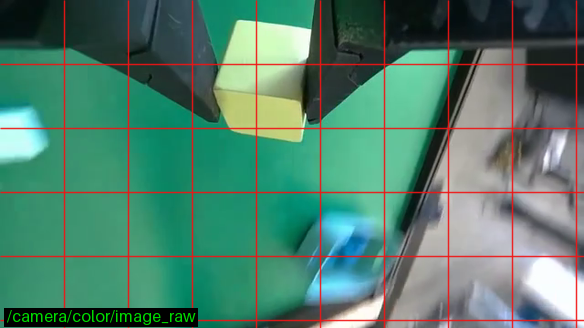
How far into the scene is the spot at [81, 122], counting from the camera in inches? Approximately 8.6 inches.
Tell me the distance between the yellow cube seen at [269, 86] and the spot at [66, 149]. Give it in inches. Close to 8.3 inches.
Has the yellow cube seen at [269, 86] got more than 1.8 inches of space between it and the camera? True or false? True.
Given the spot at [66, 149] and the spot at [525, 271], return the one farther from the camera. Farther: the spot at [525, 271]
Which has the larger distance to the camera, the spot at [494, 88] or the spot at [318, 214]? The farther one is the spot at [494, 88].
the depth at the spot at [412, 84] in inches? Roughly 14.9 inches from the viewpoint.
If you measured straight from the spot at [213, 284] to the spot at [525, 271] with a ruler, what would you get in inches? Just about 228.2 inches.
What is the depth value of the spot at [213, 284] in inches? That's 14.9 inches.
